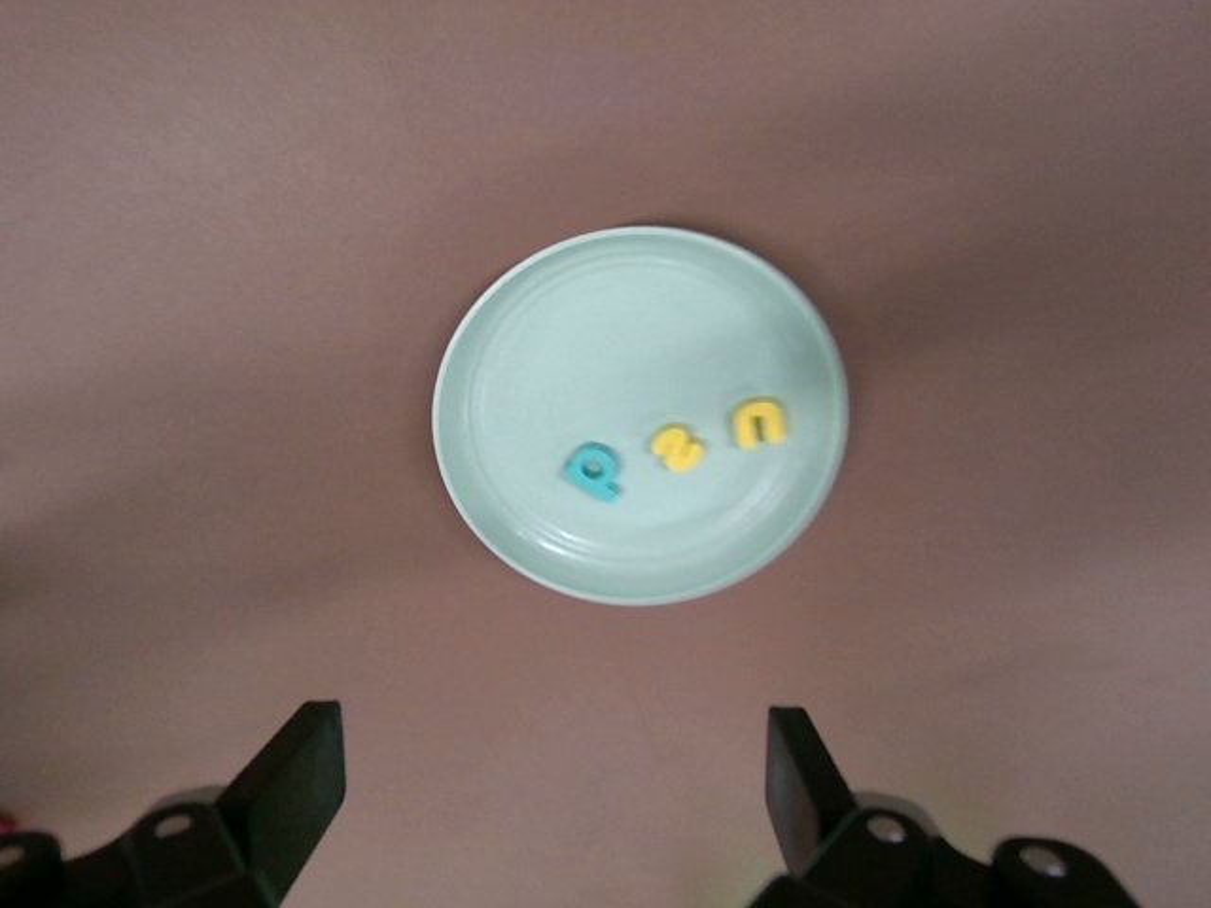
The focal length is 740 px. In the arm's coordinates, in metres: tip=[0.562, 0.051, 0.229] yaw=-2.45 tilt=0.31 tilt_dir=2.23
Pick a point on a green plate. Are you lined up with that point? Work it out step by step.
Green plate: pixel (629, 339)
Where the gripper would land: (587, 390)
Error right in the picture: about 0.022 m
Error up in the picture: about 0.026 m
Picture right, in the arm's axes = (cos(yaw), sin(yaw)) = (cos(-2.45), sin(-2.45)) = (-0.770, -0.638)
Picture up, in the arm's axes = (-sin(yaw), cos(yaw)) = (0.638, -0.770)
Move = error right * picture right + error up * picture up = 0.022 * (-0.770, -0.638) + 0.026 * (0.638, -0.770) = (0.000, -0.034) m
Goal = tip + move = (0.562, 0.051) + (0.000, -0.034) = (0.562, 0.017) m
Length of the move = sqrt(0.000^2 + (-0.034)^2) = 0.034 m
Lined up (within 0.02 m)? 0.034 >= 0.02, so no
